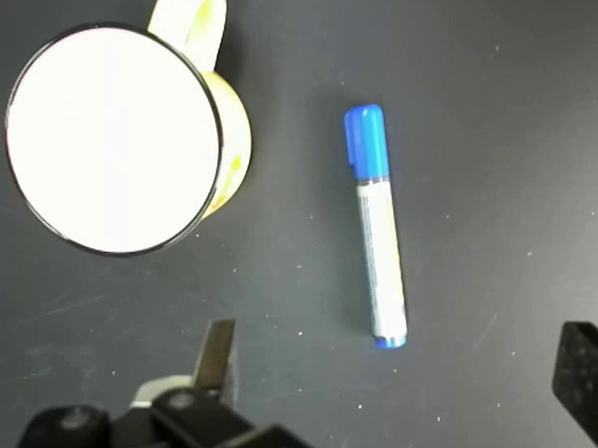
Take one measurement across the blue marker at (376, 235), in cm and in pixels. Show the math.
True span ≈ 12.9 cm
Endpoints: (362, 106), (389, 347)
Apparent span = sqrt((389 - 362)^2 + (347 - 106)^2) = 243 px
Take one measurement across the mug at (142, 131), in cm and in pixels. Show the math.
True span ≈ 9.1 cm
Endpoints: (87, 24), (192, 229)
Apparent span = sqrt((192 - 87)^2 + (229 - 24)^2) = 230 px
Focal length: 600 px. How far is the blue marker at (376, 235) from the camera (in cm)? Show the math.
Distance from the camera = focal length * true span / apparent span = 600 * 12.9 / 243 = 31.9 cm
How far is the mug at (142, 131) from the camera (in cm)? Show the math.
Distance from the camera = focal length * true span / apparent span = 600 * 9.1 / 230 = 23.7 cm
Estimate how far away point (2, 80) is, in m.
0.34
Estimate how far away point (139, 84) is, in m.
0.24
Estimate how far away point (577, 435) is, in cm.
34.0
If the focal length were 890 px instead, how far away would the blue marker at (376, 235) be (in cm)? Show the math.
Distance from the camera = focal length * true span / apparent span = 890 * 12.9 / 243 = 47.2 cm
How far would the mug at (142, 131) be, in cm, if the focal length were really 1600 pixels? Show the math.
Distance from the camera = focal length * true span / apparent span = 1600 * 9.1 / 230 = 63.3 cm
